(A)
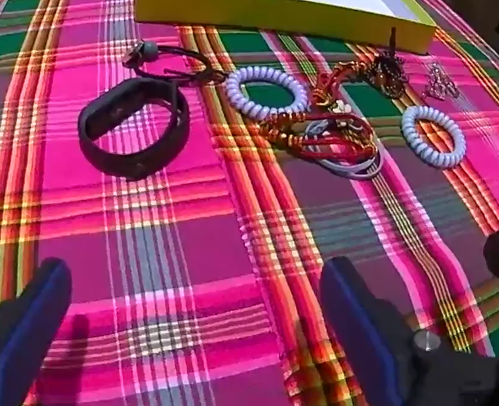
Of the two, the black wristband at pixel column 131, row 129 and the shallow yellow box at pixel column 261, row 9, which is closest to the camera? the black wristband
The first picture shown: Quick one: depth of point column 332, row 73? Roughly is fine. 10 in
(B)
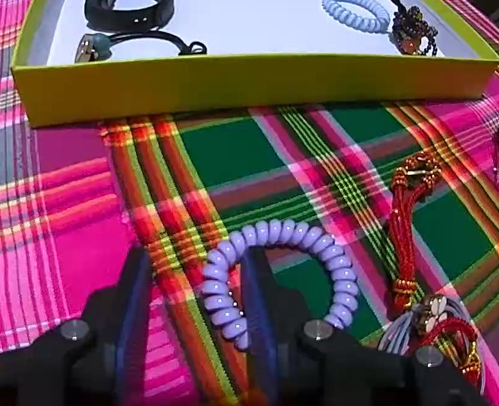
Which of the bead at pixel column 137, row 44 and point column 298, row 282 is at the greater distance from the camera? the bead at pixel column 137, row 44
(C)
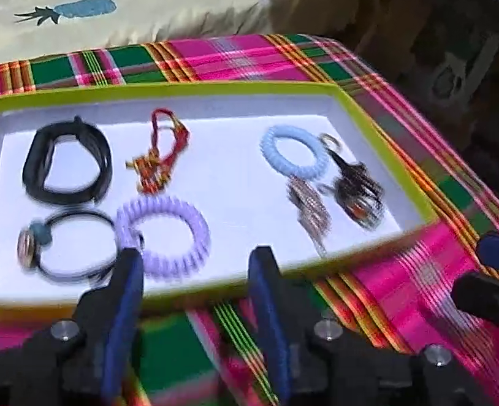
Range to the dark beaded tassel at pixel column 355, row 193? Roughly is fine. 10 in
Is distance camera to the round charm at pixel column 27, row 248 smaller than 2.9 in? no
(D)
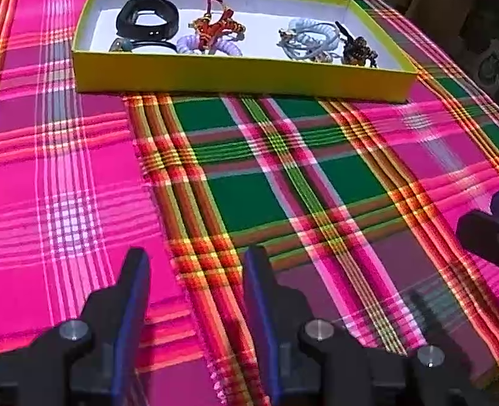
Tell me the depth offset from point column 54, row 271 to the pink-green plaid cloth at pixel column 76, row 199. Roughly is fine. 1 in
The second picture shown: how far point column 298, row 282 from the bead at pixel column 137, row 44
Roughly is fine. 6 in
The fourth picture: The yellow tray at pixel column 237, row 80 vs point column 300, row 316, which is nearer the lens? point column 300, row 316
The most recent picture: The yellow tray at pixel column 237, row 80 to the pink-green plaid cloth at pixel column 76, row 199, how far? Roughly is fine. 6 in
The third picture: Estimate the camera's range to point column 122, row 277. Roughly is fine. 4 in
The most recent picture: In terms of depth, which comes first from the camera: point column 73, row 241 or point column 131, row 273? point column 131, row 273
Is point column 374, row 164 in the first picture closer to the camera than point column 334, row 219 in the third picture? yes
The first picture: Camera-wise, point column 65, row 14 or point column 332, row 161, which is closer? point column 332, row 161
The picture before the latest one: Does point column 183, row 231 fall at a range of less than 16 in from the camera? yes
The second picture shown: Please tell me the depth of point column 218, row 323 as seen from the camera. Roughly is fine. 5 in
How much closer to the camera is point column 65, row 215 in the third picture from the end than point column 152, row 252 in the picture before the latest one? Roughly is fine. 3 in
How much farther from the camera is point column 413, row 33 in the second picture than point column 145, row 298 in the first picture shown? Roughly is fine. 3 in
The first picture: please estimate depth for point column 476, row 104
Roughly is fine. 11 in
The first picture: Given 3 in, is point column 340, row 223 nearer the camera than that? no
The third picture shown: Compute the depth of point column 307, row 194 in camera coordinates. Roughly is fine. 10 in
